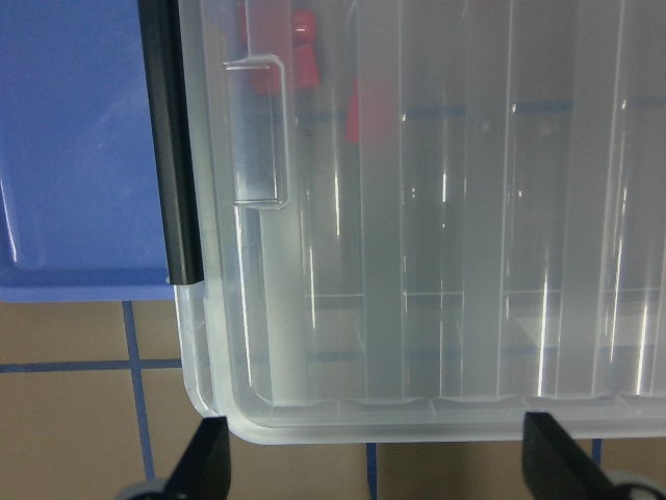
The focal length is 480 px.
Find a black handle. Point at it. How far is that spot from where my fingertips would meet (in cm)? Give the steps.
Where the fingertips would meet: pixel (373, 424), depth ≈ 16.0 cm
Black handle: pixel (170, 153), depth ≈ 25.4 cm
Forward = object depth - fingertip depth = 25.4 - 16.0 = 9.4 cm
Right of the fingertips ≈ -10.0 cm
Down from the fingertips ≈ -10.9 cm
Straight-line distance = sqrt(forward^2 + right^2 + down^2) = sqrt(9.4^2 + (-10.0)^2 + (-10.9)^2) = 17.5 cm
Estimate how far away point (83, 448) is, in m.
0.49
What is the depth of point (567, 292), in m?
0.27
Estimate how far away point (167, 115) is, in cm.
25.0
